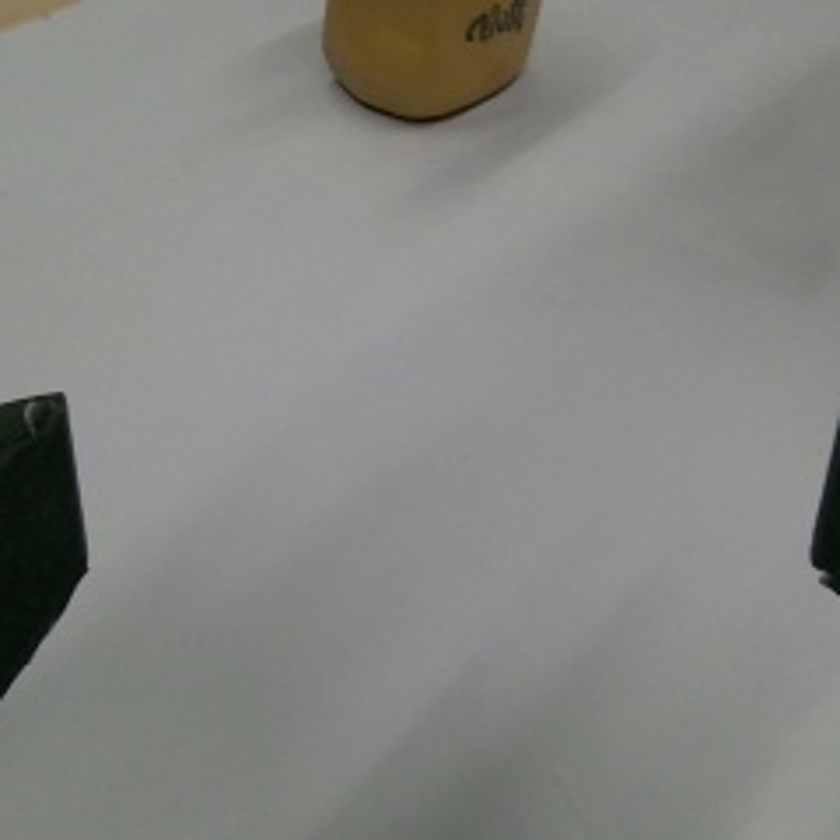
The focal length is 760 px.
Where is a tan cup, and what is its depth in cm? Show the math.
Location: (425, 57)
Edge pixels: (327, 59), (526, 59)
Size in the image = 526 - 327 = 199 px
Real size ≈ 7.6 cm
Distance from the camera = focal length × real size / size in the image = 760 × 7.6 / 199 = 29.0 cm
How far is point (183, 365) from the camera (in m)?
0.21
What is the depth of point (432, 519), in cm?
18.2
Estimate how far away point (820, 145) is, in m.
0.28
